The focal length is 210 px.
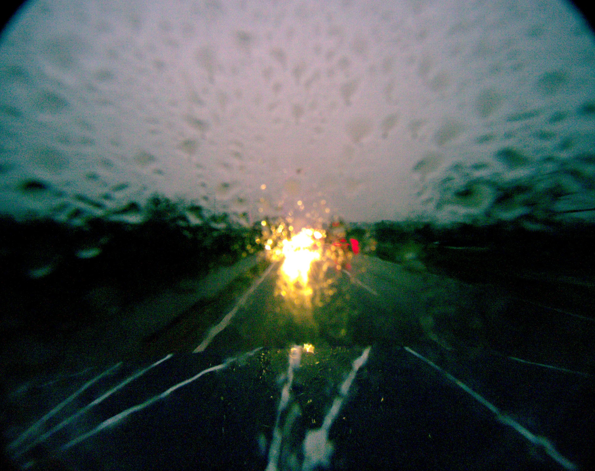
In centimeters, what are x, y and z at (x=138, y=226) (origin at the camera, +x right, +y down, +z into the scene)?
(-2716, -139, 3635)

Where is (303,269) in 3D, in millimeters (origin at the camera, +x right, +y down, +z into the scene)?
(303, 1709, 10469)

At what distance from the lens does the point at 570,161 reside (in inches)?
557

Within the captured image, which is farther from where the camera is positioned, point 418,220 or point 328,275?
point 418,220

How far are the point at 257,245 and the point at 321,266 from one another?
20.5 metres

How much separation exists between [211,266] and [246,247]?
1142 cm

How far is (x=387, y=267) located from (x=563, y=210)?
1262 cm

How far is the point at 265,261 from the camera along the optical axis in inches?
632

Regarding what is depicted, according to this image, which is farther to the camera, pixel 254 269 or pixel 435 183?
pixel 435 183

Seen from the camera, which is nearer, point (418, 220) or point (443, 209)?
point (443, 209)

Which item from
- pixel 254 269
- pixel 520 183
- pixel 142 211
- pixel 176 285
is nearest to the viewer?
pixel 176 285

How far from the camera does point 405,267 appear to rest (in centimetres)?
1184

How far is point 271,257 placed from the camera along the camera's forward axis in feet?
59.3

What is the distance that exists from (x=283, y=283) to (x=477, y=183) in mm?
15326

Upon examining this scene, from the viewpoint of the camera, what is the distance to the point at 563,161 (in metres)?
12.5

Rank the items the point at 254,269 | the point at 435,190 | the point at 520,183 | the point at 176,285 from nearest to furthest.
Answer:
the point at 176,285 < the point at 254,269 < the point at 435,190 < the point at 520,183

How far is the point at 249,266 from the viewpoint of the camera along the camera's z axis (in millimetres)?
13761

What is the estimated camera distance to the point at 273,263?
13.6 metres

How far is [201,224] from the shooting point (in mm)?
53957

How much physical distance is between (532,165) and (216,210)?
50.2 metres

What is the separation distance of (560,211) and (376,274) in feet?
48.0

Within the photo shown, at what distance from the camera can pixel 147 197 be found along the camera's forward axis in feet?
226

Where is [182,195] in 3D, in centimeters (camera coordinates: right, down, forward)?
(-2715, -925, 5062)
